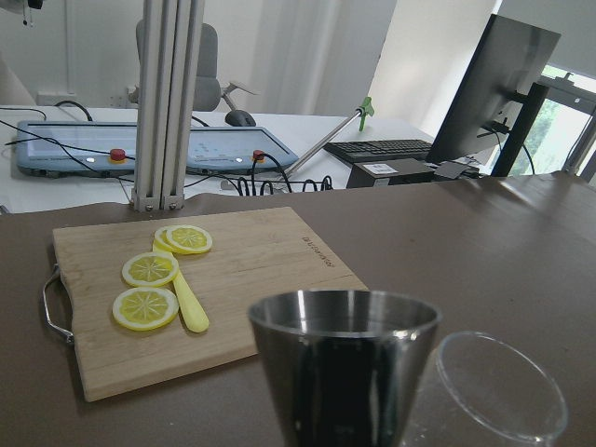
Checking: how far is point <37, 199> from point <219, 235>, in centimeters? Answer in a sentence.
The real-world distance between point <37, 199> and point <219, 235> is approximately 40.0 centimetres.
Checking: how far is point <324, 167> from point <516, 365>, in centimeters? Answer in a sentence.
The real-world distance between point <324, 167> and point <516, 365> is approximately 97.9 centimetres.
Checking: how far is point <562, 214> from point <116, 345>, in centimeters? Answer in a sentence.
The real-world distance between point <562, 214> and point <116, 345> is approximately 96.6 centimetres.
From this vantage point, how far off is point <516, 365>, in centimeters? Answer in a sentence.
The distance between the lens and point <516, 365> is 22.3 centimetres.
